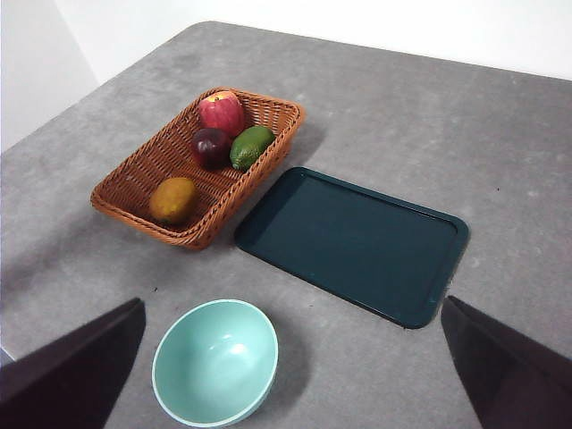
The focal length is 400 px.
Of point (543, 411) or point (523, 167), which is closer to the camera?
point (543, 411)

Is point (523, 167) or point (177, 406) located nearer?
point (177, 406)

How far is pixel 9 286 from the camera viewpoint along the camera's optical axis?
1.774 feet

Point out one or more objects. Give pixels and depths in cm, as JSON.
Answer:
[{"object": "black tray", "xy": [354, 243], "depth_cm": 50.4}, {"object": "wicker basket", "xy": [143, 175], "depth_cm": 59.7}, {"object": "mint bowl", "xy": [215, 361], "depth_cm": 42.6}, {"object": "red apple", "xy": [223, 111], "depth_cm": 61.6}, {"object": "dark red fruit", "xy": [212, 145], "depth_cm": 57.9}, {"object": "table", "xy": [500, 133], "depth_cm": 60.2}]

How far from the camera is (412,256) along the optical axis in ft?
1.58

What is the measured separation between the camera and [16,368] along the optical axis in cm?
8.2

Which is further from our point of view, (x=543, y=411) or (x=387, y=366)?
(x=387, y=366)

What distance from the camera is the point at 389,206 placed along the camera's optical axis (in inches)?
21.08

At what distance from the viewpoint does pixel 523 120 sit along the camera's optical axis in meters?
0.61

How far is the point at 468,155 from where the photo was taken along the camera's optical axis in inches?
22.91

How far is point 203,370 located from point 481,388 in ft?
1.21

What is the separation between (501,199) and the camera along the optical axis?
0.52 meters

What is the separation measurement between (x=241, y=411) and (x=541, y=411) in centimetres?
31.2

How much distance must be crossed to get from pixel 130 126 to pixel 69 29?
2.612 ft

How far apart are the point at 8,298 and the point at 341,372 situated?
44.1 centimetres

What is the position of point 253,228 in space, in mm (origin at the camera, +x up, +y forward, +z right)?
(-20, 544, -54)

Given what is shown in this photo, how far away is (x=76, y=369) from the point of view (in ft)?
0.30

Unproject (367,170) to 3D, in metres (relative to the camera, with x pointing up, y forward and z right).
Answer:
(0.063, 0.591, 0.109)
